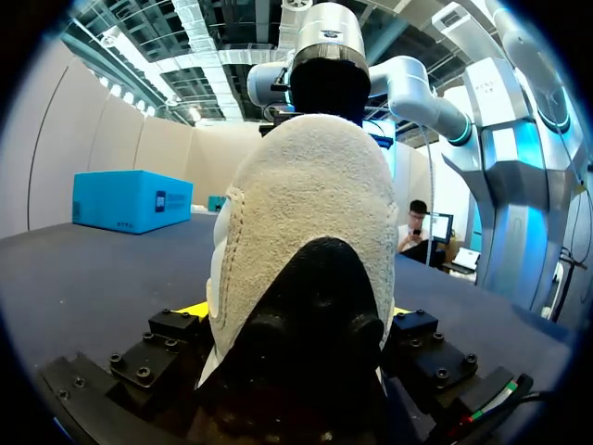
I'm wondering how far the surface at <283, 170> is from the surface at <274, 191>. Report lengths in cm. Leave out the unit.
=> 0.9
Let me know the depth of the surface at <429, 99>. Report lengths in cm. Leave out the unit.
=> 33.0
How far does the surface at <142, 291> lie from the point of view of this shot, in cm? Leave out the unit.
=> 13.7
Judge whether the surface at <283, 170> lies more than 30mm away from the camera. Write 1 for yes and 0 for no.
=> 1
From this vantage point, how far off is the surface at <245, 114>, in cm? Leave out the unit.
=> 459.0
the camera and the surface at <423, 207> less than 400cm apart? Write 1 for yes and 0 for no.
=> 1
